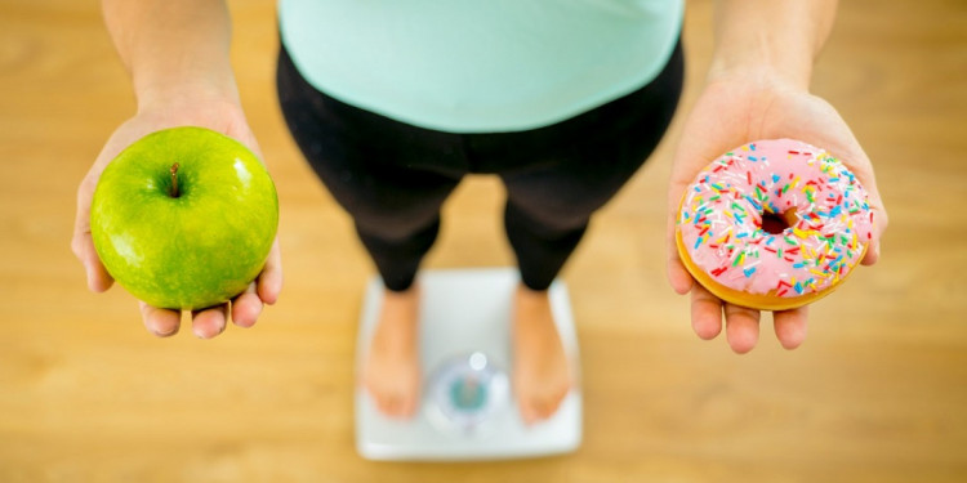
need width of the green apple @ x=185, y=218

about 8.0 cm

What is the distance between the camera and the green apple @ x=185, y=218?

about 54.8 cm

